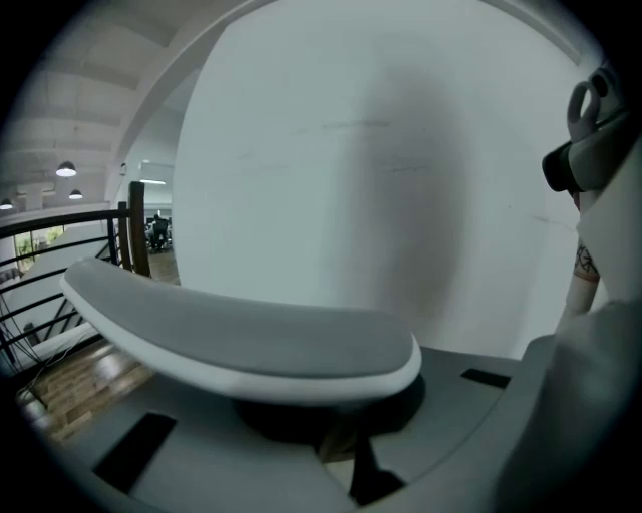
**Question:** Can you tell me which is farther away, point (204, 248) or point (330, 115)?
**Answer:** Point (204, 248) is deeper.

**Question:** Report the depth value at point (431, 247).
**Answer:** That's 25.2cm.

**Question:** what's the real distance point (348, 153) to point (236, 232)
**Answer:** Best guess: 33.0cm.

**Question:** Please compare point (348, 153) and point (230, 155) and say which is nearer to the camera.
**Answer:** Point (348, 153) is closer.

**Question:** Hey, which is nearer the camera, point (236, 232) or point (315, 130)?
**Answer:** Should be point (315, 130).

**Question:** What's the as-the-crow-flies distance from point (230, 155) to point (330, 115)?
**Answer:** My estimate is 28.3cm.

